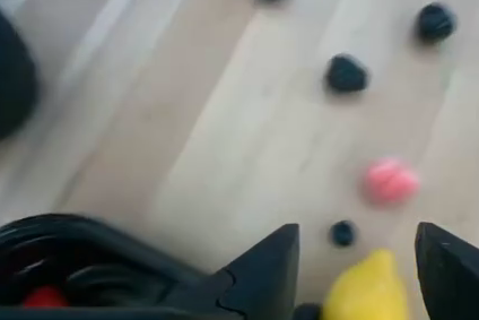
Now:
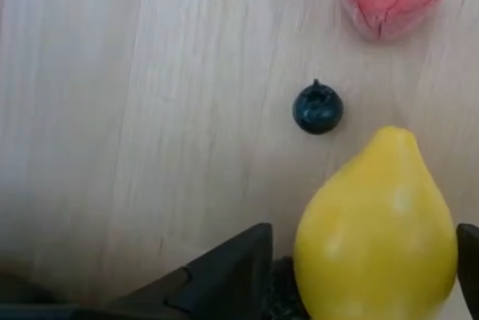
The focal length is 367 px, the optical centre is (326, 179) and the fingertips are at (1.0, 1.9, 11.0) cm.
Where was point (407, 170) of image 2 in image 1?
[389, 272]
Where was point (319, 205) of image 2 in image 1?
[342, 282]
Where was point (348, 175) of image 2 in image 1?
[356, 272]
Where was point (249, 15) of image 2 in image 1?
[315, 181]
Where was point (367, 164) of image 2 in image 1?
[370, 265]
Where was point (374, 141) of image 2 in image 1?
[374, 255]
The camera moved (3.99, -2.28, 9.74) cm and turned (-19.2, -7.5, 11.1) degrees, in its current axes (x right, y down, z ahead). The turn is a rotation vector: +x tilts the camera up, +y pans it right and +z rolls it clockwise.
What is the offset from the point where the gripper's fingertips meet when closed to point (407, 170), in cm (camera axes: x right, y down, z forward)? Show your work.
In image 1: (389, 272)
Lens distortion: small
Without the rotation = (389, 272) rotated by (19.2, 7.5, -11.1) degrees = (443, 130)
Parallax in y = 130 - 170 = -40 px
Pixels from centre = 130 - 179 = -49 px
Depth = (focal length * move down - pixels from centre * move ahead) / parallax = (367 * (-2.28) - (-49) * 9.74) / (-40) = (-836.76 - (-477.26)) / (-40) = -359.5 / (-40) = 9.0 cm
Right of the camera = (x - centre x) * depth / focal length = (407 - 326) * 9.0 / 367 = 2.0 cm
Down from the camera = (y - centre y) * depth / focal length = (170 - 179) * 9.0 / 367 = -0.2 cm
From the fingertips = (right, down, depth) - fingertips = (2.0, -0.2, 9.0) - (1.0, 1.9, 11.0) = (1.0, -2.1, -2.0) cm
If I closed now, would that point be between the fingertips? no
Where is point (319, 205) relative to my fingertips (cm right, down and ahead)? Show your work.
In image 1: (342, 282)
Lens distortion: small
Without the rotation = (342, 282) rotated by (19.2, 7.5, -11.1) degrees = (397, 148)
Parallax in x = 397 - 319 = 78 px
Pixels from centre = 397 - 326 = 71 px
Depth = (focal length * move right - pixels from centre * move ahead) / parallax = (367 * 3.99 - 71 * 9.74) / 78 = (1464.33 - 691.54) / 78 = 772.79 / 78 = 9.9 cm
Right of the camera = (x - centre x) * depth / focal length = (319 - 326) * 9.9 / 367 = -0.2 cm
Down from the camera = (y - centre y) * depth / focal length = (205 - 179) * 9.9 / 367 = 0.7 cm
From the fingertips = (right, down, depth) - fingertips = (-0.2, 0.7, 9.9) - (1.0, 1.9, 11.0) = (-1.2, -1.2, -1.1) cm
If I closed now, would that point be between the fingertips? maybe
